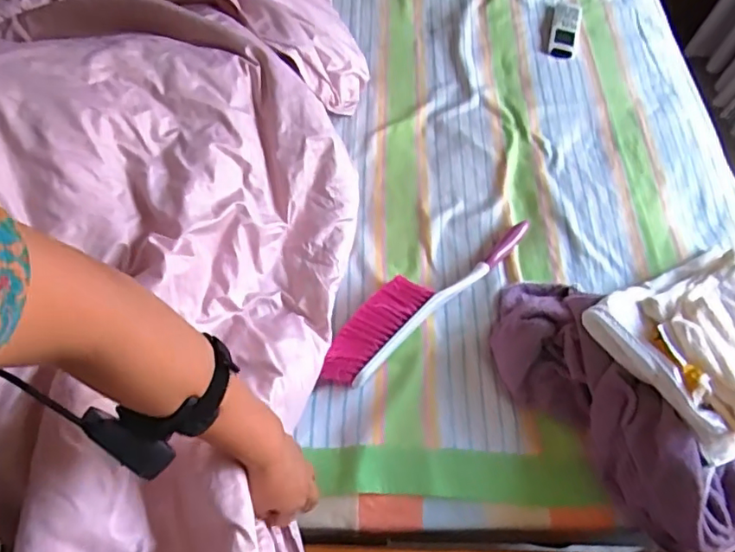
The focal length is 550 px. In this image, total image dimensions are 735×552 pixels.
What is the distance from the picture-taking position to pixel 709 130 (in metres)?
0.997

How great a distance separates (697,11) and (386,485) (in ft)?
7.547

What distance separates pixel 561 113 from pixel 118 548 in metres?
0.927

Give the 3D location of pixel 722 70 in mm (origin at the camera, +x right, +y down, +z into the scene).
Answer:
(1234, -714, 1899)

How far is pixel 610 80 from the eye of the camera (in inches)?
40.94

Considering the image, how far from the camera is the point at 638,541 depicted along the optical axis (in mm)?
734

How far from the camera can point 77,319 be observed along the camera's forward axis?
319mm

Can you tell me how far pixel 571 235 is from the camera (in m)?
0.854

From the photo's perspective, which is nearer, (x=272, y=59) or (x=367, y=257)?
(x=272, y=59)

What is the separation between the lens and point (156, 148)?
24.95 inches

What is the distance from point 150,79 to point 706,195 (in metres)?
0.869

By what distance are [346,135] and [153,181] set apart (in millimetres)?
404

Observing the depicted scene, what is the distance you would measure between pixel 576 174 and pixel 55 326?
2.711 feet

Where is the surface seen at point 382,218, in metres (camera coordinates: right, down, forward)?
(0.024, -0.090, 0.857)

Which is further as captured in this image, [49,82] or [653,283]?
[653,283]

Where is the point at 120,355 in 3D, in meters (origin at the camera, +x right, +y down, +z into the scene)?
(-0.157, 0.050, 0.346)

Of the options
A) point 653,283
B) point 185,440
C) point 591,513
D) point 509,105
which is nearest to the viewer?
point 185,440

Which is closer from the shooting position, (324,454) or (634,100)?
(324,454)

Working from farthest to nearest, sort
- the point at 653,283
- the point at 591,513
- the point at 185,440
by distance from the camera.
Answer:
the point at 653,283 → the point at 591,513 → the point at 185,440

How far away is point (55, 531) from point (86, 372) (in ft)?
0.597

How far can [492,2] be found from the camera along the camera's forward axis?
114.0 centimetres

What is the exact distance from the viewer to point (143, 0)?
0.737m

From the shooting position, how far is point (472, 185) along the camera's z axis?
2.956 feet
